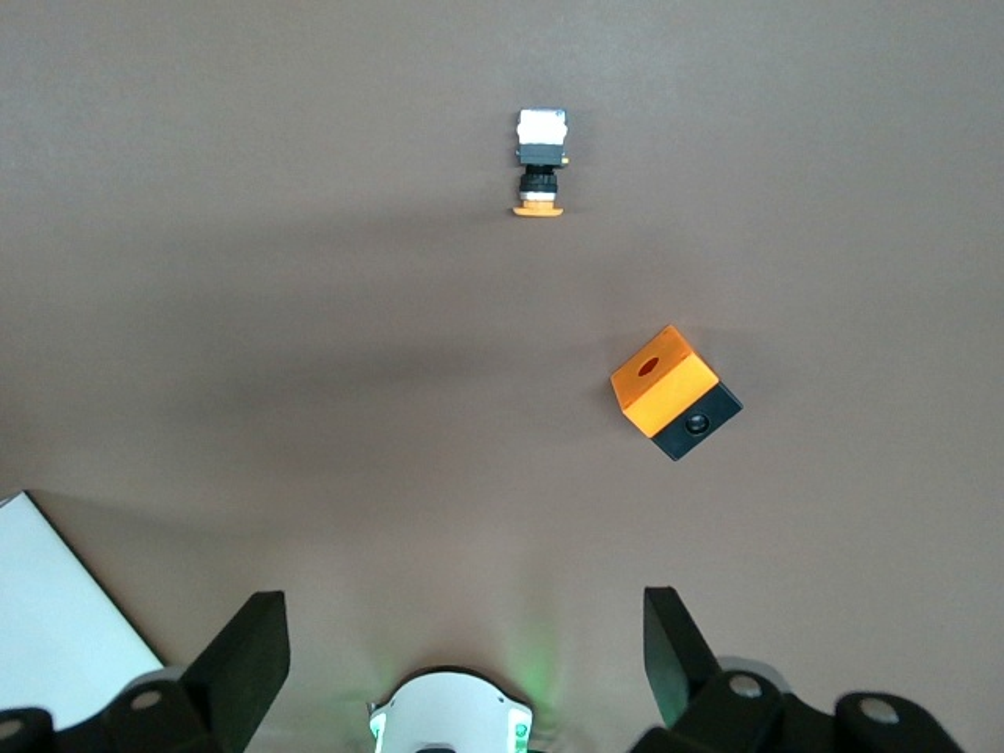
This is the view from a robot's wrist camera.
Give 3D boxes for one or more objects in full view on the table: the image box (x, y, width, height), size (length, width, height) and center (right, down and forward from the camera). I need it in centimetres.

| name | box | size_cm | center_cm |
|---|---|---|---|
| orange and black block | [612, 326, 130, 134] | [7.1, 7.0, 7.6] | [14.0, 0.8, 50.6] |

